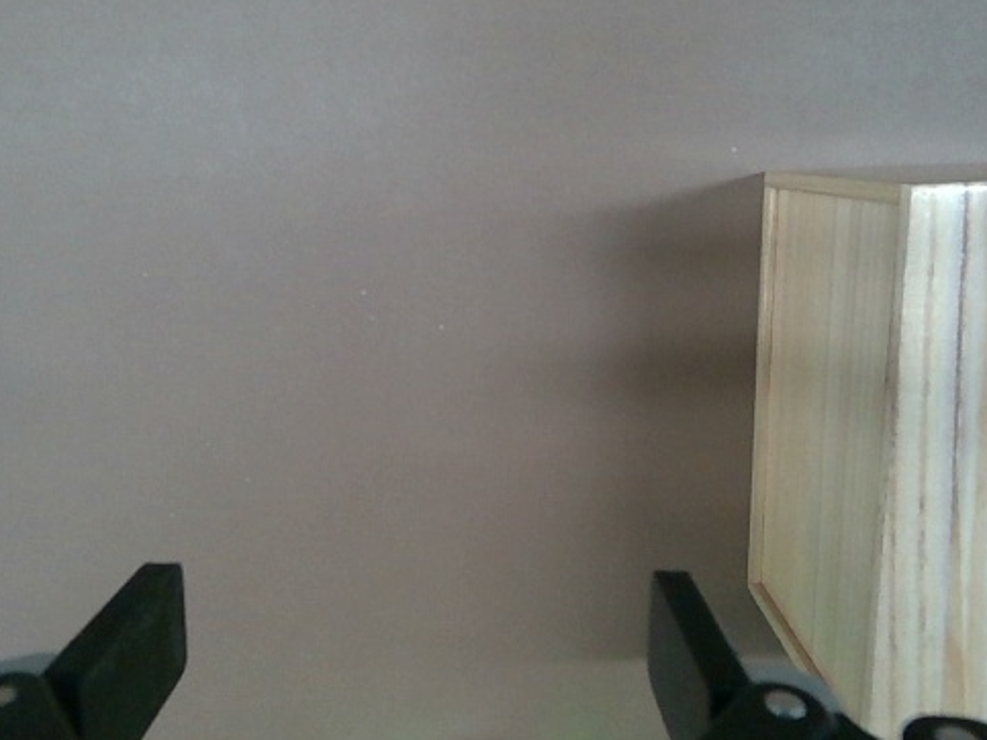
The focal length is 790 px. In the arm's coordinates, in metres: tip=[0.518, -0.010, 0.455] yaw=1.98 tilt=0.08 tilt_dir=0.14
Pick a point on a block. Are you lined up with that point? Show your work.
Block: pixel (932, 559)
Where the gripper would land: (467, 299)
Gap right in the image ≈ 0.256 m
Gap up in the image ≈ -0.118 m
Image right, in the arm's axes = (cos(yaw), sin(yaw)) = (cos(1.98), sin(1.98)) = (-0.398, 0.917)
Image up, in the arm's axes = (-sin(yaw), cos(yaw)) = (-0.917, -0.398)
Move = gap right × image right + gap up × image up = 0.256 × (-0.398, 0.917) + (-0.118) × (-0.917, -0.398) = (0.006, 0.282) m
Target = tip + move = (0.518, -0.010) + (0.006, 0.282) = (0.524, 0.272) m
Distance to move = √(0.006² + 0.282²) = 0.282 m
Lined up (within 0.02 m)? 0.282 ≥ 0.02, so no
